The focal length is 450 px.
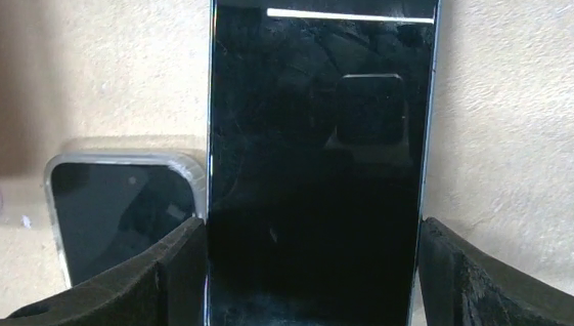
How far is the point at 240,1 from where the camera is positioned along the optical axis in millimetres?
141

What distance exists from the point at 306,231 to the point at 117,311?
0.08 metres

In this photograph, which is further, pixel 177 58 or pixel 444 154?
pixel 177 58

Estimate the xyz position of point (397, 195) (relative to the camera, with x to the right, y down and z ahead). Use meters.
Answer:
(0.036, 0.010, 0.141)

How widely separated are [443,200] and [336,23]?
0.07 meters

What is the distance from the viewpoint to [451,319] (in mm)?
106

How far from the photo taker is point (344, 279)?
14.7cm

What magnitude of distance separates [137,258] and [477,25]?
122 millimetres

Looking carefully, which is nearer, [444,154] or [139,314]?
[139,314]

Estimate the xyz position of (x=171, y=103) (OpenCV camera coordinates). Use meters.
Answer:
(-0.045, -0.023, 0.179)

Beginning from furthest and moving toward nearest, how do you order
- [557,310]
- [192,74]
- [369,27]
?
1. [192,74]
2. [369,27]
3. [557,310]

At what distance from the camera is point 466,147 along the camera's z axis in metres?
0.15

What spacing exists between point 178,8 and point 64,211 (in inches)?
3.84

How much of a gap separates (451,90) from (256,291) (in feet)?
0.31

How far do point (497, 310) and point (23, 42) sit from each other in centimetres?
20.2

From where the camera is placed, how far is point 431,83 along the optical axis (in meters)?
0.14

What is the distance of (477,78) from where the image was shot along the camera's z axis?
0.14 meters

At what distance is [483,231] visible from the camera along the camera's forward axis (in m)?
0.15

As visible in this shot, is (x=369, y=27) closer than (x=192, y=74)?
Yes

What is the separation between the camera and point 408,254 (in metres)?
0.14

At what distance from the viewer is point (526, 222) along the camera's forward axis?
0.15 m

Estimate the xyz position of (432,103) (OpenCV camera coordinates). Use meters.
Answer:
(0.046, -0.019, 0.137)

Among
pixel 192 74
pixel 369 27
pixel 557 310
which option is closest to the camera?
pixel 557 310
